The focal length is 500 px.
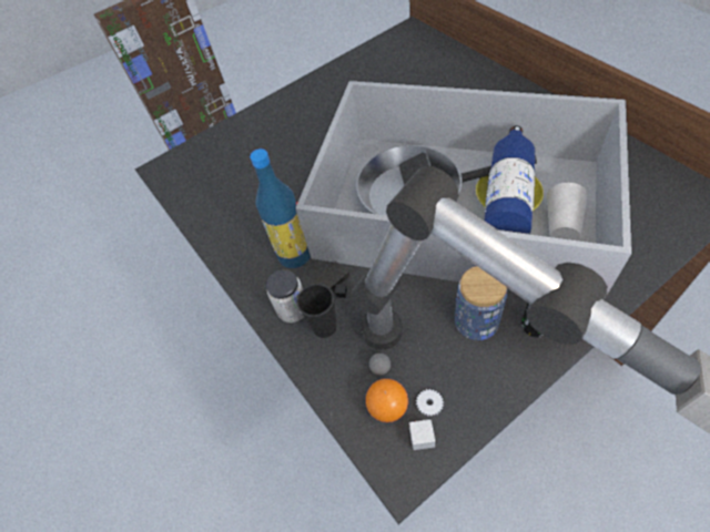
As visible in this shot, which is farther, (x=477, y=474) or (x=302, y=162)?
(x=477, y=474)

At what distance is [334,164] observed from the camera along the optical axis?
3.710 ft

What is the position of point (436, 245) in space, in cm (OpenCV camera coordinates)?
(15.6, -3.9, 95.4)

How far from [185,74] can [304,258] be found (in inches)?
56.07

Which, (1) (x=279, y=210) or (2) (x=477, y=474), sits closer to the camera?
(1) (x=279, y=210)

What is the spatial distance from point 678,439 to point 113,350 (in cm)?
209.7

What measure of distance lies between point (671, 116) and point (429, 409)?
33.18 inches

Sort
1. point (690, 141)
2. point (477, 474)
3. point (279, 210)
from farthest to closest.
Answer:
point (477, 474) > point (690, 141) > point (279, 210)

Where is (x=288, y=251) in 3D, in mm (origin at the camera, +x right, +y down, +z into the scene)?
(-139, -31, 1050)

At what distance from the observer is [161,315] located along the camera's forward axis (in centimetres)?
212.2

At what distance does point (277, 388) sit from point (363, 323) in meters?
1.022

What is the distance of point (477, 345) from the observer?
3.129 ft

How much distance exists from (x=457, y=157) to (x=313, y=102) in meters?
0.462

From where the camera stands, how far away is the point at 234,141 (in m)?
1.366

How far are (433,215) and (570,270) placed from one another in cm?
15.7

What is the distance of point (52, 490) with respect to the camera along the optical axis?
5.767 ft

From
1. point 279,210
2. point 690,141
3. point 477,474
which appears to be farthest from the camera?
point 477,474

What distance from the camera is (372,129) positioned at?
1271mm

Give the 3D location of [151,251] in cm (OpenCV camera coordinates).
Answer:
(-94.9, -7.0, 233.0)

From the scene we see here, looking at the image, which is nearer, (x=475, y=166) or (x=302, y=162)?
(x=475, y=166)

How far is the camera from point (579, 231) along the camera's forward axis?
1.001m

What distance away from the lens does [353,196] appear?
3.935 feet

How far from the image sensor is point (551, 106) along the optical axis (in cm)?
108.6
